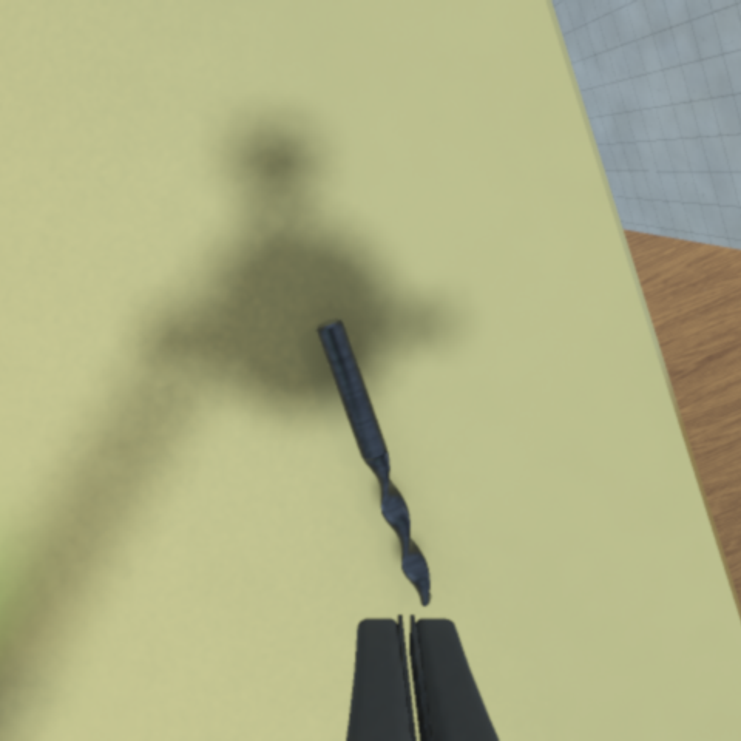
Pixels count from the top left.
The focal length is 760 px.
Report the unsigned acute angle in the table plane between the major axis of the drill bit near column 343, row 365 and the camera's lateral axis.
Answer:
72°.
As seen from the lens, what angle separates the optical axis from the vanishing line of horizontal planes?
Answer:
74°.
